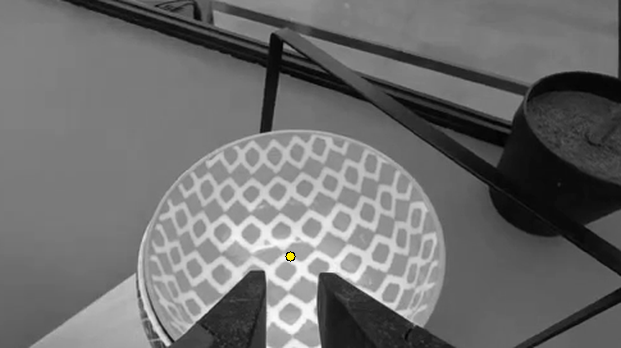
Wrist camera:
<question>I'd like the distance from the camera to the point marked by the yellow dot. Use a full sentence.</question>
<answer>The camera depth at the point marked by the yellow dot is 20.4 centimeters.</answer>
